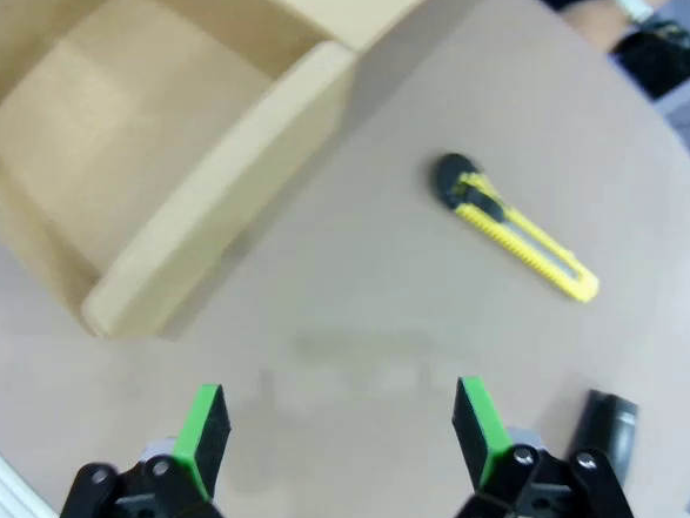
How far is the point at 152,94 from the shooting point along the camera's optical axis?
260mm

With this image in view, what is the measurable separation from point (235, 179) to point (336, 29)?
0.092 metres

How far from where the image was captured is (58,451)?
0.215m

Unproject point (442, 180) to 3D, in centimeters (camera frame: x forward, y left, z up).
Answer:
(27.1, -6.4, 5.1)

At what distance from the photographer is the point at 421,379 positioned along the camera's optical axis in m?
0.257

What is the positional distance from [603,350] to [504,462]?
0.821ft

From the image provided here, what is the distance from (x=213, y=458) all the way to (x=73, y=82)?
28.7 centimetres

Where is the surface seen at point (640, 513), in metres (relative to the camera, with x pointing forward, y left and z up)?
(0.267, -0.269, -0.227)

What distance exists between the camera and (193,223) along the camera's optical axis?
0.547 ft

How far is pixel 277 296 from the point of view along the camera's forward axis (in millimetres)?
252

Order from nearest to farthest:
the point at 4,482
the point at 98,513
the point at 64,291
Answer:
the point at 98,513, the point at 64,291, the point at 4,482

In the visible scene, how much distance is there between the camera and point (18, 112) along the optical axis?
243 millimetres

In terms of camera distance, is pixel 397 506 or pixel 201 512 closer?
pixel 201 512

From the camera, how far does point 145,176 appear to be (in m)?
0.252

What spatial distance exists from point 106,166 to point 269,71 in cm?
12.7

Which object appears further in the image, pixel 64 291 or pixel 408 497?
pixel 408 497

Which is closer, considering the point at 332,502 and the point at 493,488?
the point at 493,488

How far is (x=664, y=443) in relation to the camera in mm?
280

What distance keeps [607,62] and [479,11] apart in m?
0.144

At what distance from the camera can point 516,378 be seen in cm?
26.7

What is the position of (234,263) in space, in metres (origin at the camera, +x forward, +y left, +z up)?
(0.251, 0.066, -0.003)

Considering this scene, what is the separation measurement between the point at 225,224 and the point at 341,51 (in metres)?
0.104

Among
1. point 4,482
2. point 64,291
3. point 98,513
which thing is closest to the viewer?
point 98,513
